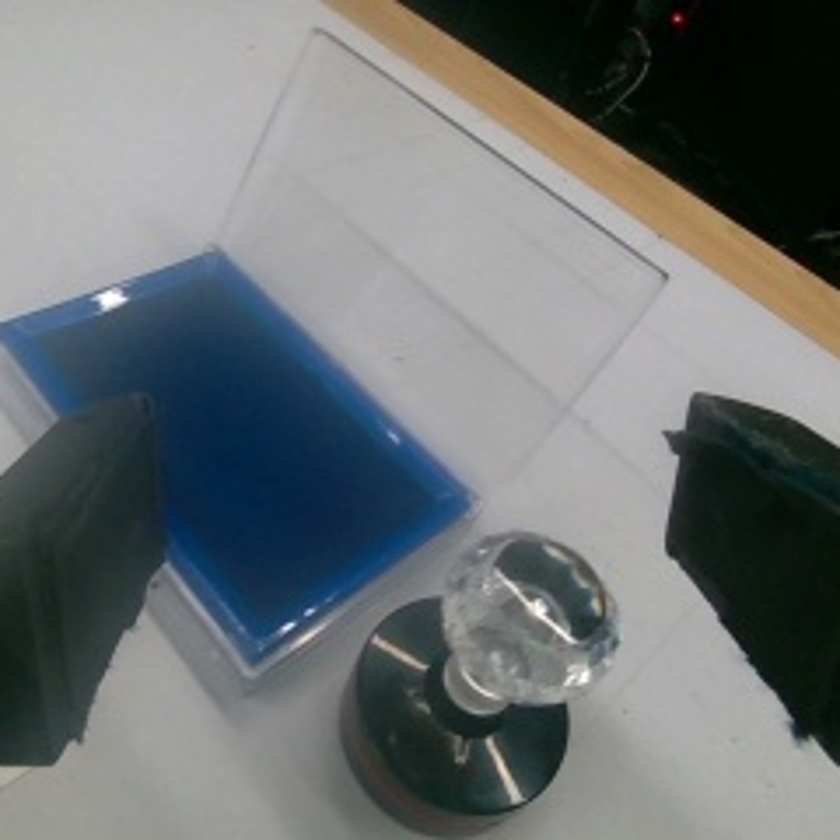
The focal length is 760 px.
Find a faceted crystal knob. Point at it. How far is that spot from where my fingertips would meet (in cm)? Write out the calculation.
Where the fingertips would meet: pixel (415, 463), depth ≈ 11.2 cm
Faceted crystal knob: pixel (530, 603), depth ≈ 14.0 cm
Ahead = object depth - fingertip depth = 14.0 - 11.2 = 2.8 cm
Right of the fingertips ≈ 2.3 cm
Down from the fingertips ≈ 2.7 cm
Total distance = √(ahead² + right² + down²) = √(2.8² + 2.3² + 2.7²) = 4.5 cm
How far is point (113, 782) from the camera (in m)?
0.17
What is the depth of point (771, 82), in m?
1.58
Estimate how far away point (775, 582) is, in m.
0.08
